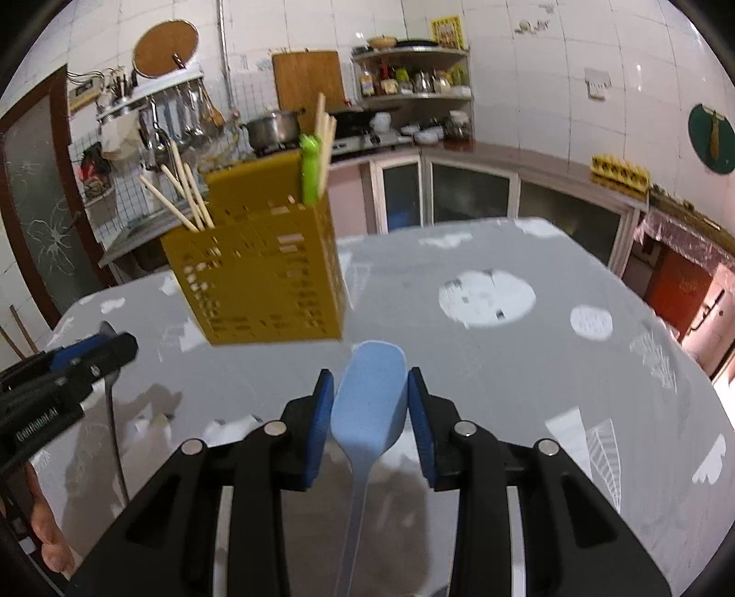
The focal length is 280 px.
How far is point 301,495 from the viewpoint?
151 millimetres

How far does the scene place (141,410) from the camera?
203mm

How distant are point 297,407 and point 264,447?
25 millimetres

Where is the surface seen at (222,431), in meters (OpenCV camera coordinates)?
(-0.119, 0.106, 0.191)

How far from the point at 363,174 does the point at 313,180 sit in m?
1.110

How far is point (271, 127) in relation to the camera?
39.66 inches

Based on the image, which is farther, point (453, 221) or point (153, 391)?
point (453, 221)

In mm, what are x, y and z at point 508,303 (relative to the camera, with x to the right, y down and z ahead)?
(150, 2, 278)

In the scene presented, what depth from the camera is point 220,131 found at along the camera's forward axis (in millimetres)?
1129

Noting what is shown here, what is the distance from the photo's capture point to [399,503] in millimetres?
143

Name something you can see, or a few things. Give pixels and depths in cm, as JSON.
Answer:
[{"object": "pale-blue plastic spoon", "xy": [370, 404], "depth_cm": 10.9}]

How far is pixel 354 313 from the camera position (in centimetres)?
29.4

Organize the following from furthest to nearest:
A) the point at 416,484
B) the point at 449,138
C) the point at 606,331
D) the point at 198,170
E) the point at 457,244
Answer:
the point at 449,138 > the point at 198,170 > the point at 457,244 > the point at 606,331 > the point at 416,484

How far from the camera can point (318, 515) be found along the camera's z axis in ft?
0.455

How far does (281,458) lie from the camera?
0.230 feet

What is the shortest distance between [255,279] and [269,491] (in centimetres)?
20.2

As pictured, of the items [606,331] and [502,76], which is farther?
[502,76]

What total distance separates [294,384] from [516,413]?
7.12 inches
